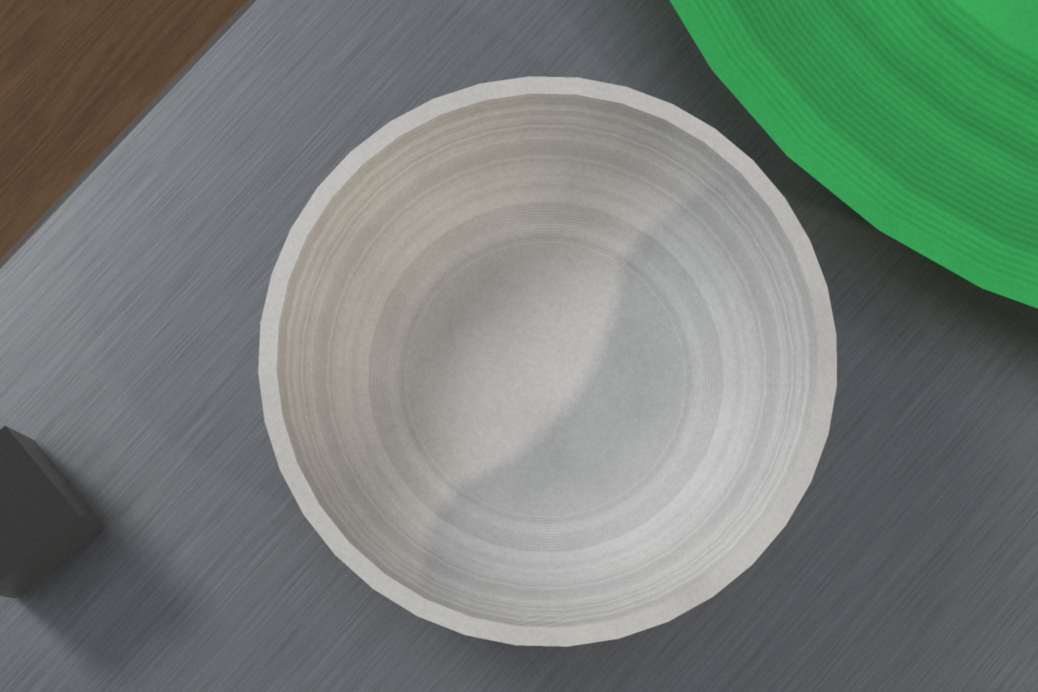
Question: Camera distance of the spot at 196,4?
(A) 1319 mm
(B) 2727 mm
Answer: A

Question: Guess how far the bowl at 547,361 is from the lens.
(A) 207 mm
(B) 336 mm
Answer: B

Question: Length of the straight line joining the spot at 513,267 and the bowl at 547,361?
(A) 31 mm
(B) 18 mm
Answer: B

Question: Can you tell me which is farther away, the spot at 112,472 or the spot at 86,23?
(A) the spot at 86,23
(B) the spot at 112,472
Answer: A

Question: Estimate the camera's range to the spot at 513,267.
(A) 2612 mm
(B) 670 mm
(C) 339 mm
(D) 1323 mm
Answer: C

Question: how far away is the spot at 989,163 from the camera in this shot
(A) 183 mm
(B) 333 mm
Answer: B

